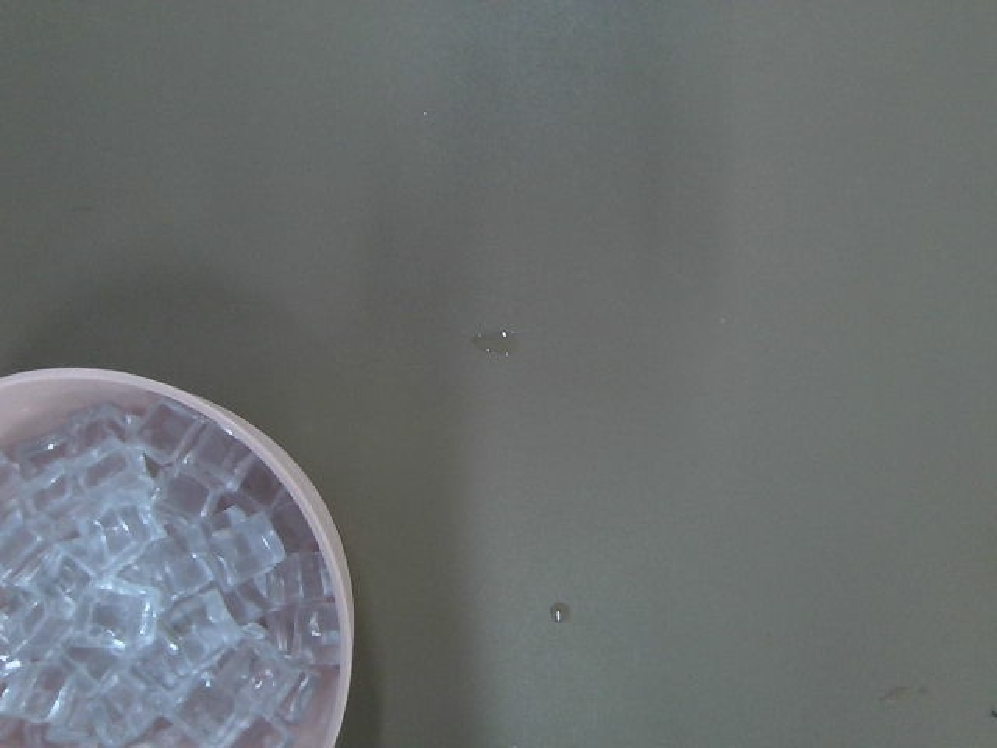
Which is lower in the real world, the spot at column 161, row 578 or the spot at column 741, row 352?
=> the spot at column 741, row 352
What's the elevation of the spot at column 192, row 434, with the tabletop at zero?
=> approx. 6.0 centimetres
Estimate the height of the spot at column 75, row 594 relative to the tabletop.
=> approx. 6.5 centimetres
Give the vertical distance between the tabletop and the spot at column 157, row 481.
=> approx. 5.8 centimetres
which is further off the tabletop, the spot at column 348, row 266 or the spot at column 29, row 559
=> the spot at column 29, row 559
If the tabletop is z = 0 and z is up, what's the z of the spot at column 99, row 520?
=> approx. 6.1 centimetres
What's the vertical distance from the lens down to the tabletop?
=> approx. 35.1 centimetres
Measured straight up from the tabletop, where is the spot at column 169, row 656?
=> approx. 6.5 centimetres
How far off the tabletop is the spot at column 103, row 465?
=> approx. 5.7 centimetres
